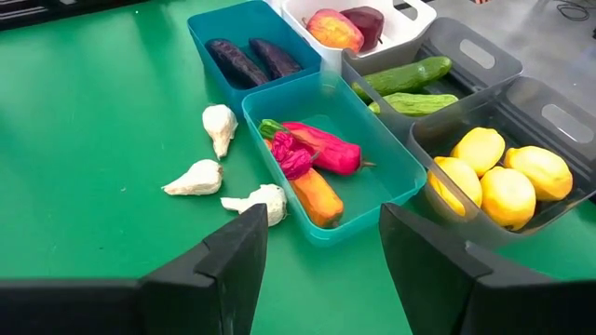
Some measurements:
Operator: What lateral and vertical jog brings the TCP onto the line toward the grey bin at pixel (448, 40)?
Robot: Right 21.0 cm and up 7.5 cm
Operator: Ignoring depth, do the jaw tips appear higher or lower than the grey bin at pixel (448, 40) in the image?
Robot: Lower
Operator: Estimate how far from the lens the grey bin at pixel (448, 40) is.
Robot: Approximately 43.8 cm
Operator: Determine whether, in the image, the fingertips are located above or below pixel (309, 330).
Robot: Above
